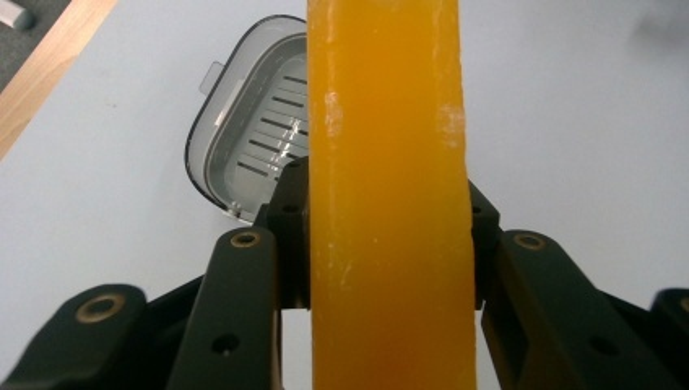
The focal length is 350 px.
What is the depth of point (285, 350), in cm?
22.9
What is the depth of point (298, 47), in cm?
23.6
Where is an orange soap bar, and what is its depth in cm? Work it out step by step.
Pixel: (390, 207)
Opposite edges: (311, 196), (467, 193)
Size in the image = √((467 - 311)² + (196 - 193)²) = 156 px
Actual size ≈ 3.4 cm
Depth = focal length × actual size / size in the image = 350 × 3.4 / 156 = 7.6 cm
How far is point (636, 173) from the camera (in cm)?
23.4
